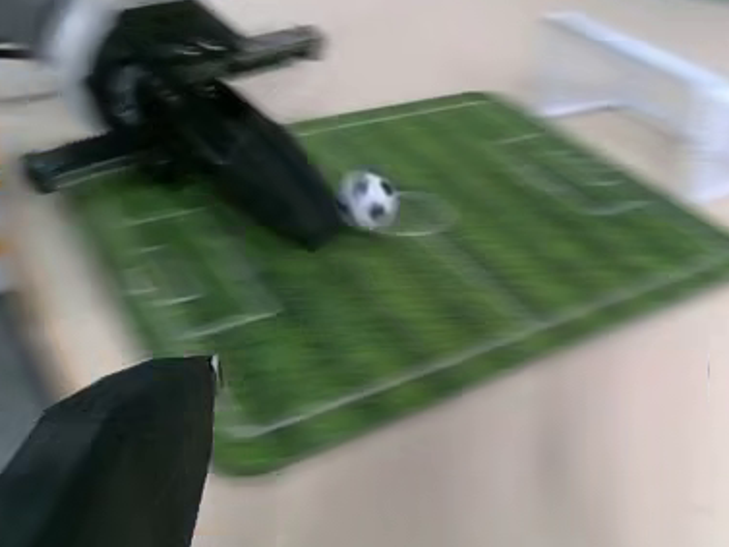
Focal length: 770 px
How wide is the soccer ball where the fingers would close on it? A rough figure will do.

approximately 1 inch

